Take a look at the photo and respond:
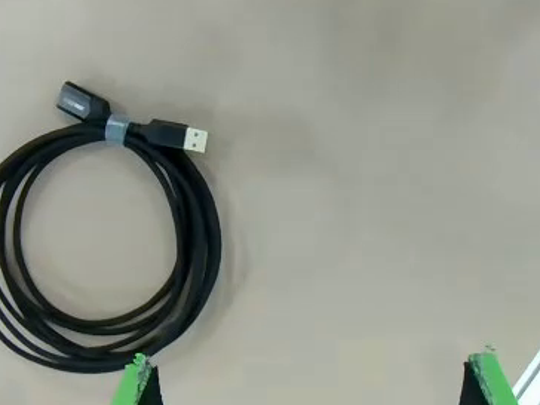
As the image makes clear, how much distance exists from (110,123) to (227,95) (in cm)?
7.0

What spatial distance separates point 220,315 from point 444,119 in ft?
0.59

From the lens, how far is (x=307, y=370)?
1.068 ft

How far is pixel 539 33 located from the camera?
30.6 cm

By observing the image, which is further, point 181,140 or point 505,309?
point 505,309

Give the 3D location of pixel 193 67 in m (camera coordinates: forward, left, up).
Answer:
(0.314, 0.046, 0.081)

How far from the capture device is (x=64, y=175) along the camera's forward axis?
1.050 ft

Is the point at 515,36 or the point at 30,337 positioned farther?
the point at 30,337

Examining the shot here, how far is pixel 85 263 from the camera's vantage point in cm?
32.4

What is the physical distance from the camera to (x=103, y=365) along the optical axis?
0.32 metres

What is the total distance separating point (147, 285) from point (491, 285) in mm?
216

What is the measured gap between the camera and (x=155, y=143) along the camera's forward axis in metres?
0.30

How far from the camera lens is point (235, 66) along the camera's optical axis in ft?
1.03

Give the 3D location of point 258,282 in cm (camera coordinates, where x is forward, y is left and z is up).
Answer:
(32.2, 0.7, -4.8)

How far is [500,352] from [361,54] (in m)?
0.21

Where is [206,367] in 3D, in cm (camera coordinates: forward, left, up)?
(32.7, 4.1, -10.3)

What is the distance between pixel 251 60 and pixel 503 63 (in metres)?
0.16

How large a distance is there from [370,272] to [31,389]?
242 millimetres

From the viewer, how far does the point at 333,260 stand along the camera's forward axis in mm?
320

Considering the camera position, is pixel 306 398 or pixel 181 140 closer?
pixel 181 140

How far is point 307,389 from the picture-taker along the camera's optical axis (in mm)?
326
